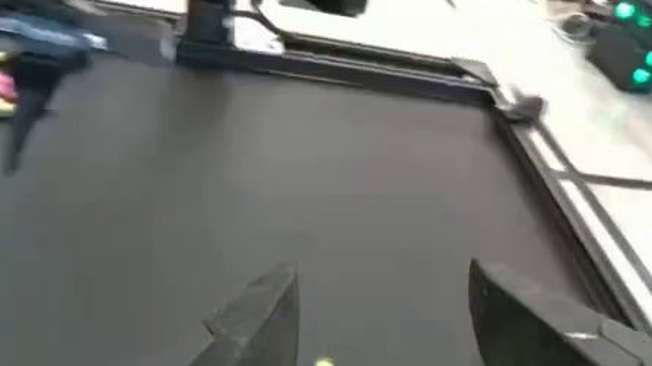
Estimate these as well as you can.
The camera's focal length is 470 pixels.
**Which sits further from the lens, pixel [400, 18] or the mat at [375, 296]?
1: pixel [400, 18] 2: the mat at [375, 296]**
1

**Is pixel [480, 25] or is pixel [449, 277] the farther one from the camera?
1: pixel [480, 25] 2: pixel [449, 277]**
1

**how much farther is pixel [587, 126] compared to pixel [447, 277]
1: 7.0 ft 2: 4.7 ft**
1

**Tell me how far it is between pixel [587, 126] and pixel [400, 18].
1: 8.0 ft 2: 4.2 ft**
2

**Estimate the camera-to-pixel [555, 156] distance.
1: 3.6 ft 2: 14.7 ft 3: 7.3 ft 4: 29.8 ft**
3

